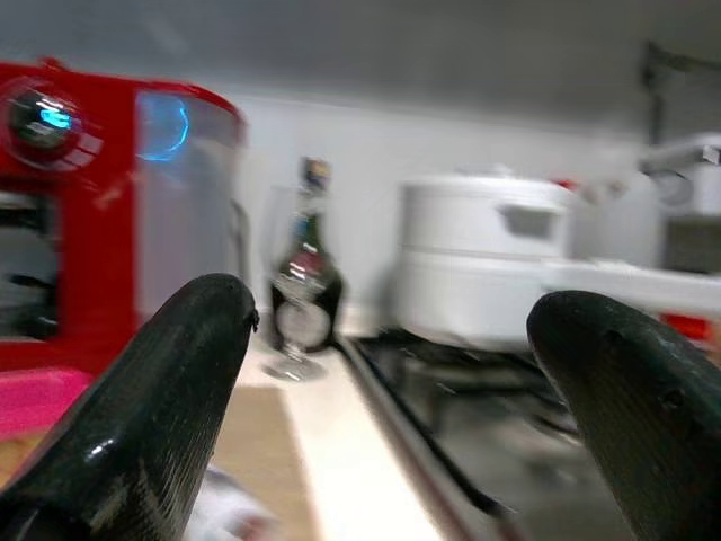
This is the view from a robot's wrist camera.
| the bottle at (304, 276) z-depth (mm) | 493 |
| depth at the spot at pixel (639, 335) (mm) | 71 |
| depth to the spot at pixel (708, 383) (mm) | 61 |
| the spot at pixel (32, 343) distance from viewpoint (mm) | 391 |
